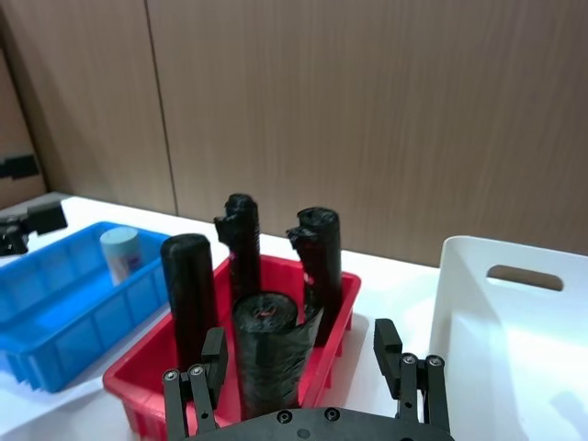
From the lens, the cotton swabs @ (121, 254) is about 493 mm away.
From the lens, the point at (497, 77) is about 456 mm away.
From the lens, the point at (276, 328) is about 224 mm away.
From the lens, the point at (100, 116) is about 727 mm away.
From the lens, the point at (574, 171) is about 466 mm away.
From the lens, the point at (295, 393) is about 260 mm away.
